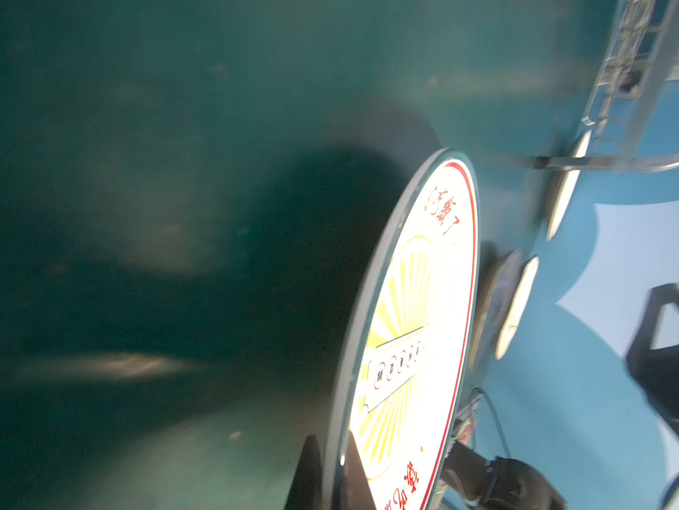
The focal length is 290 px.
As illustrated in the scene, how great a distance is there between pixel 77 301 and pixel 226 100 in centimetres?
5.4

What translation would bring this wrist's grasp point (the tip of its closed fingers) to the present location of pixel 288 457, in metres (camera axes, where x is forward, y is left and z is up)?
(0.039, 0.019, -0.031)

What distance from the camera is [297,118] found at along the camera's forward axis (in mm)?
88

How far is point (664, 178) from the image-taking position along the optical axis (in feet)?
1.99

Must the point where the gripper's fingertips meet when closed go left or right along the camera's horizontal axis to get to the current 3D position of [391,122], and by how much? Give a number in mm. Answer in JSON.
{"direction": "right", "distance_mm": 26}

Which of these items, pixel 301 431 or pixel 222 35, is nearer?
pixel 222 35

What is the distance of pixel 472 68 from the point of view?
167 mm

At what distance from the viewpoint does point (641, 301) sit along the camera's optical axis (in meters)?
0.59

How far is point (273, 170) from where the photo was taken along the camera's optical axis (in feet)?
0.28

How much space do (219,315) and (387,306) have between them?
0.07m

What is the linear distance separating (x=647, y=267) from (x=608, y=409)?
27.2 centimetres

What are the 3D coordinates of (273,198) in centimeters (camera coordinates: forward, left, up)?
(8.8, 2.0, 1.5)

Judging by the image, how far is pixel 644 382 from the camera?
25.3cm

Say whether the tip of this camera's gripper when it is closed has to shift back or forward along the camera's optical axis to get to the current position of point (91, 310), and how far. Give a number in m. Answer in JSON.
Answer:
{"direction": "back", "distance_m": 0.030}

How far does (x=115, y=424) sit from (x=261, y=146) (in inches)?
3.02

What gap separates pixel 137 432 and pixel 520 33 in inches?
10.94

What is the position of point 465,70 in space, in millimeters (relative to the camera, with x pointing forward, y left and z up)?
(161, -65, 88)

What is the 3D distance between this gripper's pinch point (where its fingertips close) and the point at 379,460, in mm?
68

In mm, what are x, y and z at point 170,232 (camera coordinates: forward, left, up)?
(68, 41, 5)

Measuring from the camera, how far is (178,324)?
0.240ft

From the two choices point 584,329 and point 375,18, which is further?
point 584,329

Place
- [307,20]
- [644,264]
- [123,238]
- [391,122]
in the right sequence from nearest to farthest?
[123,238] → [307,20] → [391,122] → [644,264]

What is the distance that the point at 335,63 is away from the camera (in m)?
0.09

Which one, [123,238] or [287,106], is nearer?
[123,238]

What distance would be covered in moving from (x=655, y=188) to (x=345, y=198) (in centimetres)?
79.8

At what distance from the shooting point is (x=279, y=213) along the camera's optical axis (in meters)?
0.09

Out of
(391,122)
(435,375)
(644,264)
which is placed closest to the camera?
(391,122)
